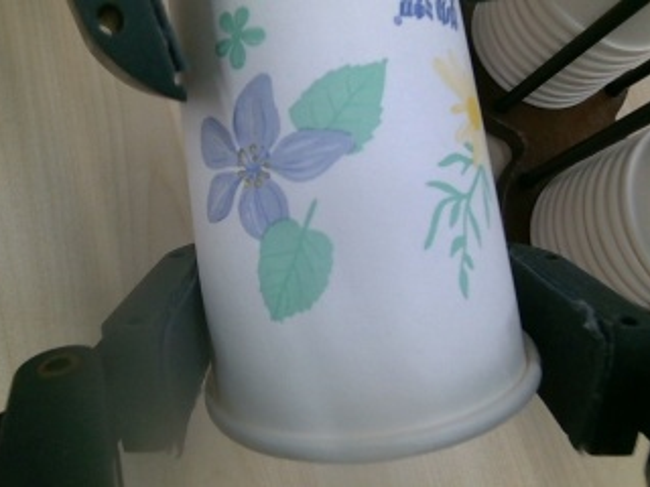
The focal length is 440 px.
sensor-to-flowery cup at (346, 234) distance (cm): 5.5
